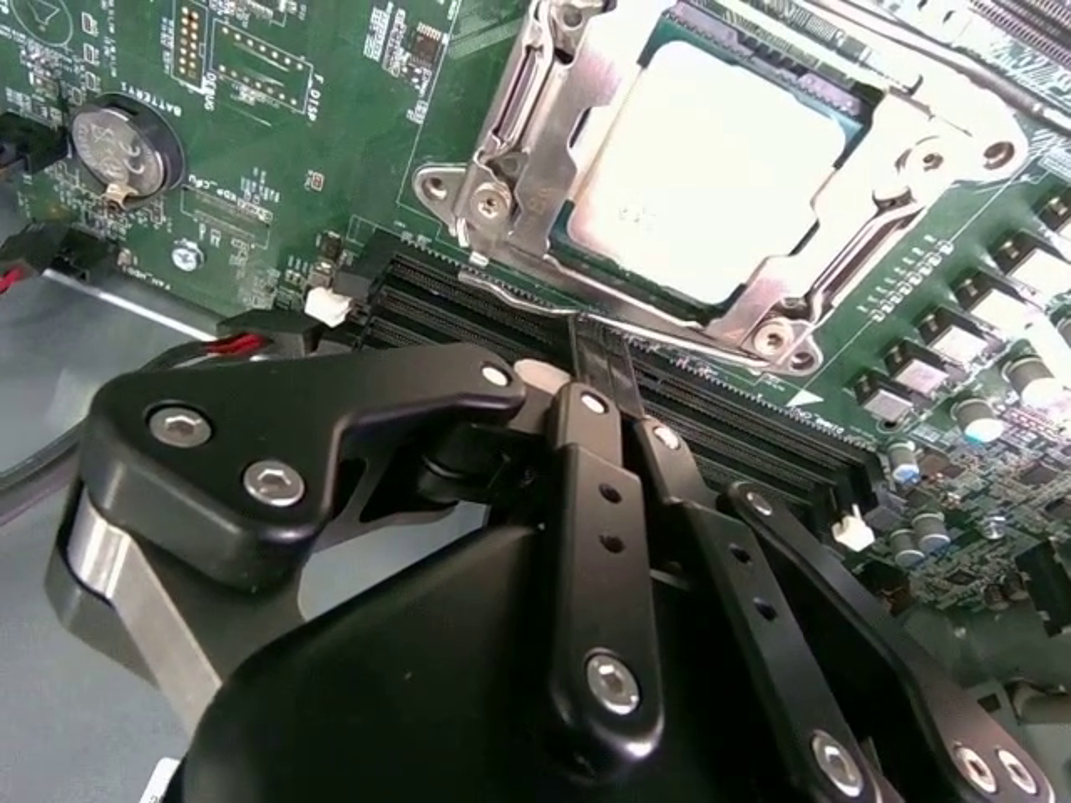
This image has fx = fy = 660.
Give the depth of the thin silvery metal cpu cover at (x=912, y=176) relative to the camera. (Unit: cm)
12.0 cm.
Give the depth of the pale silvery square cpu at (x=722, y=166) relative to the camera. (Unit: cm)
12.3 cm.
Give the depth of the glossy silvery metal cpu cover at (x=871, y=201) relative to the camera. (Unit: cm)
12.5 cm.
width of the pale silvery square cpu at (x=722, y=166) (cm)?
4.4 cm.
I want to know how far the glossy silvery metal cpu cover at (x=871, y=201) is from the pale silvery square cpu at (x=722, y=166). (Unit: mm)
30 mm.
